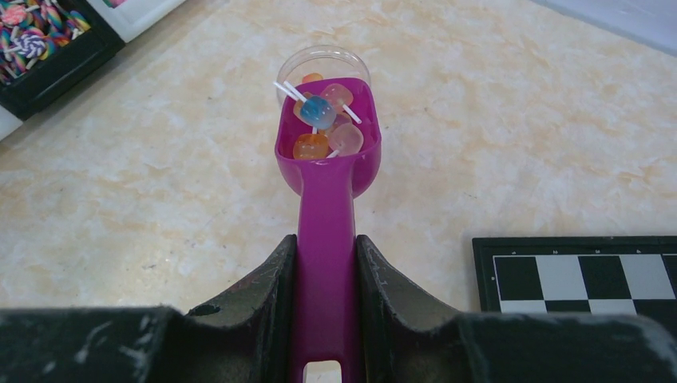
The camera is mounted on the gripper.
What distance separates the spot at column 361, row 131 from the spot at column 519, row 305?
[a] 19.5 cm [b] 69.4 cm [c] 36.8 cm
[a] 19.5 cm
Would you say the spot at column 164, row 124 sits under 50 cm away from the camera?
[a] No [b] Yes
[b] Yes
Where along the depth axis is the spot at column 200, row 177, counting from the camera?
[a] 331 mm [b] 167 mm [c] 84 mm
[a] 331 mm
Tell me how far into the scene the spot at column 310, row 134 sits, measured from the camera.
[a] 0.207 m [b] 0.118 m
[a] 0.207 m
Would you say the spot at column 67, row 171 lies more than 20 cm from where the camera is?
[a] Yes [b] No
[a] Yes
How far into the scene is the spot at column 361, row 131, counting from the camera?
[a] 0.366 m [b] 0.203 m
[b] 0.203 m
